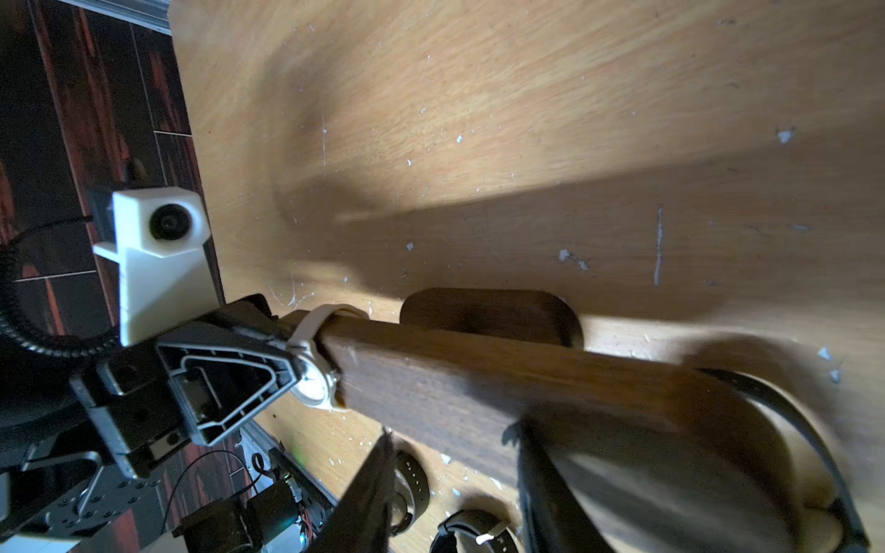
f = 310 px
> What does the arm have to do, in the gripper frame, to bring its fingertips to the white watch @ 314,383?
left: 70 mm, then down: 30 mm, then forward: 56 mm
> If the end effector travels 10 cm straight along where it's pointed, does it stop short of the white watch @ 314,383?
no
